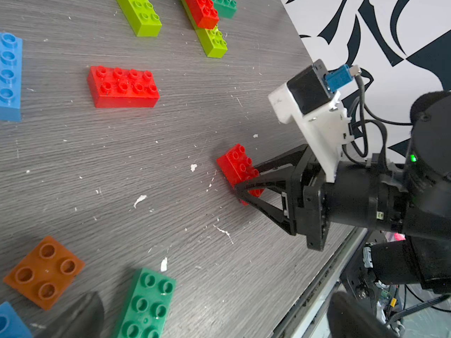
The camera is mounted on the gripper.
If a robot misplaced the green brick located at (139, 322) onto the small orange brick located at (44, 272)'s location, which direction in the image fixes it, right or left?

right

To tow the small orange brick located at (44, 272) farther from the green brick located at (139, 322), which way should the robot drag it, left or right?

left

